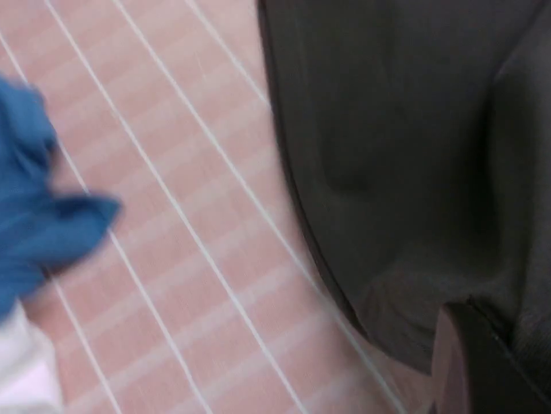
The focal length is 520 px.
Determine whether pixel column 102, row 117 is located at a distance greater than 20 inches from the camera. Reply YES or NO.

NO

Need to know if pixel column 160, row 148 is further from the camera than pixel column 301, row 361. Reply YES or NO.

YES

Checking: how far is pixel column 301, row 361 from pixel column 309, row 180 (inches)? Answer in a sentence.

The distance of pixel column 301, row 361 from pixel column 309, row 180 is about 4.5 inches.

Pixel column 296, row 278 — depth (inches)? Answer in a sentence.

The camera is separated from pixel column 296, row 278 by 13.3 inches.

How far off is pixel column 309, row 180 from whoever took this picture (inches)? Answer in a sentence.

The z-distance from the camera to pixel column 309, row 180 is 13.3 inches.

